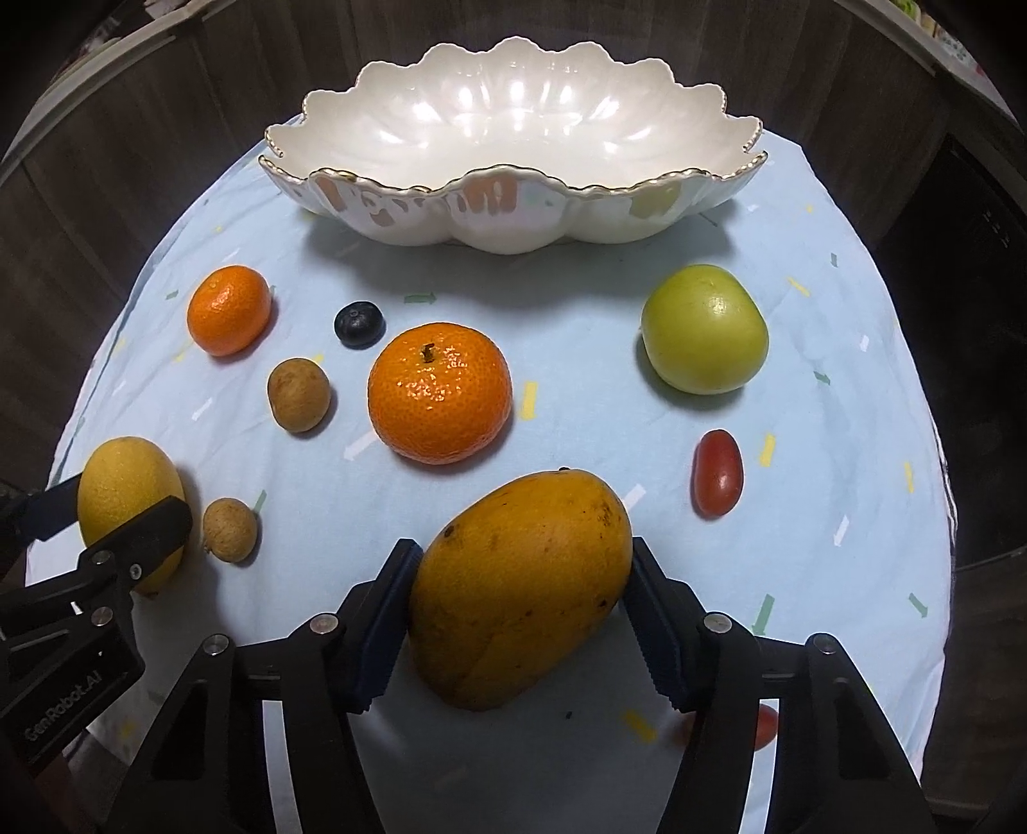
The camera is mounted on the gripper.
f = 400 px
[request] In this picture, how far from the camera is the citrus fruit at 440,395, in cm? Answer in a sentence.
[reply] Along the camera's viewing axis, the citrus fruit at 440,395 is 11.0 centimeters out.
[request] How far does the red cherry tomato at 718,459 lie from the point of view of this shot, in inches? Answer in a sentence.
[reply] Looking through the camera, the red cherry tomato at 718,459 is about 4.8 inches away.
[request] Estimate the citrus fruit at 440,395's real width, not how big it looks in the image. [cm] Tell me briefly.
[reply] The citrus fruit at 440,395 is approximately 4.4 centimeters in width.
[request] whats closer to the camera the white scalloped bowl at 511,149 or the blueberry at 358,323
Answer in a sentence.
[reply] Between the white scalloped bowl at 511,149 and the blueberry at 358,323, the one more in the foreground is the blueberry.
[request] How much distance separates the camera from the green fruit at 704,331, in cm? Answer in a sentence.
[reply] In this image, the depth of the green fruit at 704,331 is roughly 11.4 centimeters.
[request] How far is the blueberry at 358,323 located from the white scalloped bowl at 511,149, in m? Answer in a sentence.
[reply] A string stretched from the blueberry at 358,323 to the white scalloped bowl at 511,149 would measure 0.169 meters.
